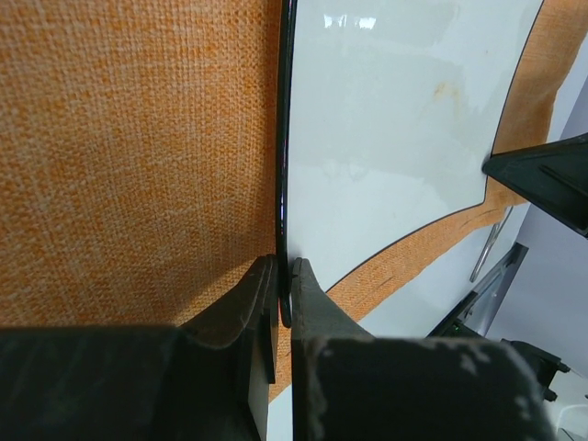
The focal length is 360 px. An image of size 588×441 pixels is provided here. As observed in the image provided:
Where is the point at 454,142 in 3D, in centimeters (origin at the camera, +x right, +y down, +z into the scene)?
(10.3, -5.4, 23.7)

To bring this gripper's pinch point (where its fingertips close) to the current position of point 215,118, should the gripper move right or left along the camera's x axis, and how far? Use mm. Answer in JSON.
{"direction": "left", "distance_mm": 21}

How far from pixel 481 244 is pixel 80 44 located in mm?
515

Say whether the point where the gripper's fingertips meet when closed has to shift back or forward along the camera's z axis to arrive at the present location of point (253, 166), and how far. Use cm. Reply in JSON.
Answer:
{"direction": "back", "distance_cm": 2.3}

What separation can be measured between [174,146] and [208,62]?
0.03 meters

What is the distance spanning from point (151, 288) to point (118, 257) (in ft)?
0.06

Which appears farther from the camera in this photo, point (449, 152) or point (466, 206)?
point (466, 206)

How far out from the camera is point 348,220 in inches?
7.28

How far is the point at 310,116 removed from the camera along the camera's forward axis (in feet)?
0.44

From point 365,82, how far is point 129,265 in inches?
4.46

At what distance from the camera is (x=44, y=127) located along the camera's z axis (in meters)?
0.08

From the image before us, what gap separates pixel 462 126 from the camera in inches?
9.25

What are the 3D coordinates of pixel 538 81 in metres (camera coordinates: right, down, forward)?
(0.208, -0.123, 0.307)

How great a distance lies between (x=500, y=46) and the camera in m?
0.23

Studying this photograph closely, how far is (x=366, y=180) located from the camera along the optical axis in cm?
18.0

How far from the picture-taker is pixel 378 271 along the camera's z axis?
24.0 cm

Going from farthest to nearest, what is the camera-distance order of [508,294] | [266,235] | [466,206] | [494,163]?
[508,294] > [466,206] > [494,163] > [266,235]

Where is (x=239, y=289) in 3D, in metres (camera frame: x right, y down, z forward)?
(-0.017, 0.019, 0.103)

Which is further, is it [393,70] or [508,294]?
[508,294]

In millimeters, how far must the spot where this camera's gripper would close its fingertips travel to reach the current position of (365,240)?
72

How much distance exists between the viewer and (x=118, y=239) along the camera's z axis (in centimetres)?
10.5

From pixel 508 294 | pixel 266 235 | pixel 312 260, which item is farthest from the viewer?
pixel 508 294

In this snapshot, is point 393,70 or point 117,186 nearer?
point 117,186

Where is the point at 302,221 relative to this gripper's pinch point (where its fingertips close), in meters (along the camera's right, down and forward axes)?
(0.007, -0.017, 0.007)

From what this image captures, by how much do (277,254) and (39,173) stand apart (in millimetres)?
86

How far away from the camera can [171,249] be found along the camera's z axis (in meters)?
0.12

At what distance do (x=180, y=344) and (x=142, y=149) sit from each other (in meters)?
0.08
